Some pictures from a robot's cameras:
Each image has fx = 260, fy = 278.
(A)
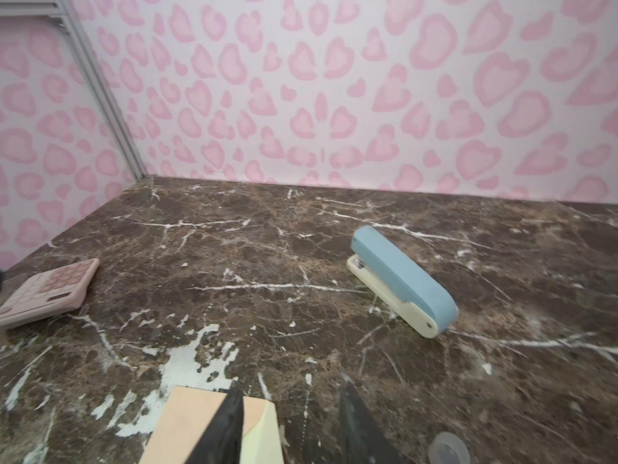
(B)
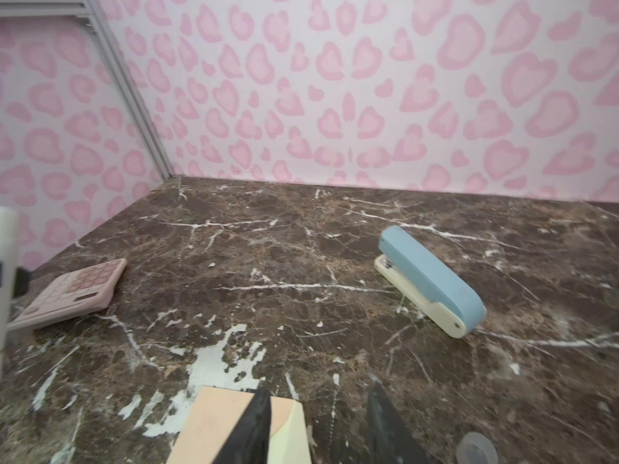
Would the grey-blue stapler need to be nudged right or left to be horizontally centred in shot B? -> left
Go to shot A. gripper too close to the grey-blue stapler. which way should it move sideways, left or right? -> left
